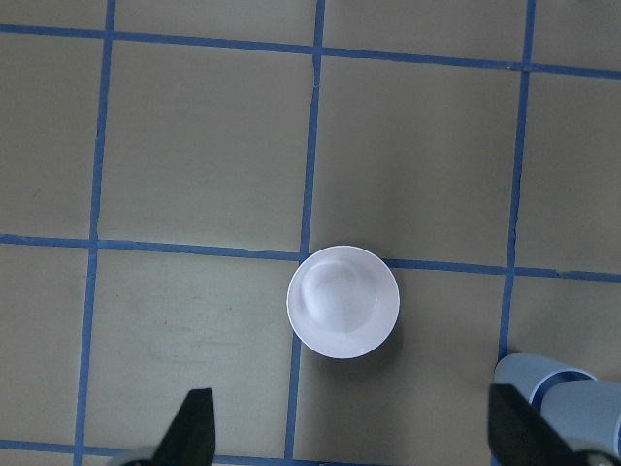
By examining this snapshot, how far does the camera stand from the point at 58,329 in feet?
1.69

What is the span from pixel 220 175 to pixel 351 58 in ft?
0.67

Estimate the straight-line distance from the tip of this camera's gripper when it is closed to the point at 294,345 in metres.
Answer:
0.37

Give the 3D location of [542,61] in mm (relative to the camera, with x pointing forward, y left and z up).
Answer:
(526, -269, 203)

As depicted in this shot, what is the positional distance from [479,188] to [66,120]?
48.3 centimetres

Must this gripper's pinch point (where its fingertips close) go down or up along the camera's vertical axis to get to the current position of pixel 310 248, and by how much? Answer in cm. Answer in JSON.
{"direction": "up", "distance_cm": 4.2}

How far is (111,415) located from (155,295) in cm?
14.7

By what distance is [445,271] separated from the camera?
1.719ft

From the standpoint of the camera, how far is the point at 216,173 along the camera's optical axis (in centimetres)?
51.8

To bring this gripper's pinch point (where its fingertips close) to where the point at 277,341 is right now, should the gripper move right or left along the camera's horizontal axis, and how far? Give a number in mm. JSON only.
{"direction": "left", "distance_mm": 53}

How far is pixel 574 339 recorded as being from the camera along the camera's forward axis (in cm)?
52.7

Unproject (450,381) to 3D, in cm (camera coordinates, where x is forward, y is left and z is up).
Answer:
(52.4, -16.0, -17.0)

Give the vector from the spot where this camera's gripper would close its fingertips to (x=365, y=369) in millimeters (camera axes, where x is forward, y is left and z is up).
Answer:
(363, -48, -99)

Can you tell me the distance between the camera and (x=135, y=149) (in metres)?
0.52

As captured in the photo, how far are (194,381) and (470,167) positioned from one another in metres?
0.40

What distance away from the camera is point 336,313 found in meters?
0.52

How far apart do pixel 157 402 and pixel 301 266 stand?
0.23m

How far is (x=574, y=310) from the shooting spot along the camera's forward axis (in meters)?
0.53

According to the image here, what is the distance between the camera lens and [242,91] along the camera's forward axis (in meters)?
0.52

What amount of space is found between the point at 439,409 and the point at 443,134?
32.0cm

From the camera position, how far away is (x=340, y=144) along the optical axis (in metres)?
0.52

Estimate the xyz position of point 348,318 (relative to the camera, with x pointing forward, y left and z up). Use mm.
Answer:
(520, -41, -97)
